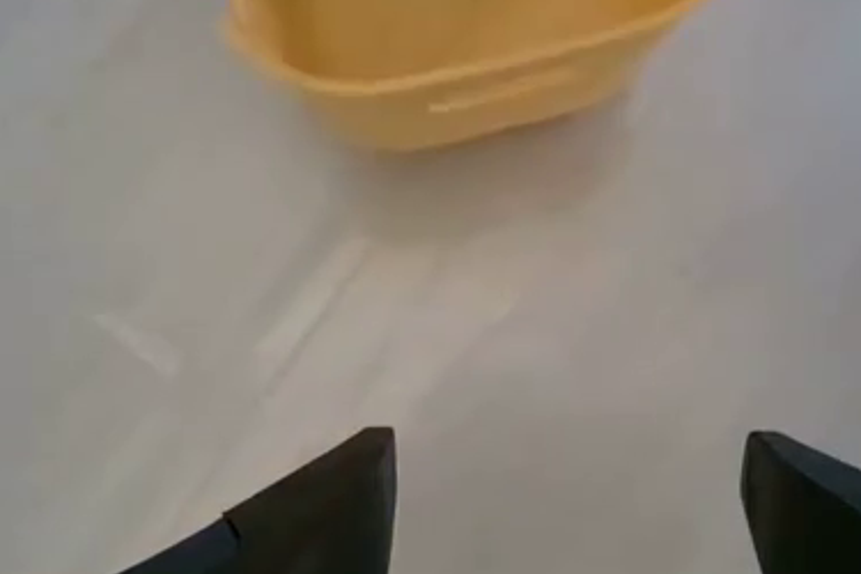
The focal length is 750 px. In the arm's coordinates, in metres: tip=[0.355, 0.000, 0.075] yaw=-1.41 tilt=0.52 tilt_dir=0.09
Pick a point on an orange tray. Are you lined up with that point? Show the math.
Orange tray: pixel (485, 14)
Going straight down, the gripper lands at: (510, 461)
Offset right in the image ~ -0.006 m
Offset up in the image ~ 0.114 m
Image right, in the arm's axes = (cos(yaw), sin(yaw)) = (cos(-1.41), sin(-1.41)) = (0.160, -0.987)
Image up, in the arm's axes = (-sin(yaw), cos(yaw)) = (0.987, 0.160)
Move = offset right * image right + offset up * image up = -0.006 * (0.160, -0.987) + 0.114 * (0.987, 0.160) = (0.112, 0.024) m
Target = tip + move = (0.355, 0.000) + (0.112, 0.024) = (0.467, 0.024) m
Length of the move = sqrt(0.112**2 + 0.024**2) = 0.115 m
Lined up (within 0.02 m)? 0.115 >= 0.02, so no
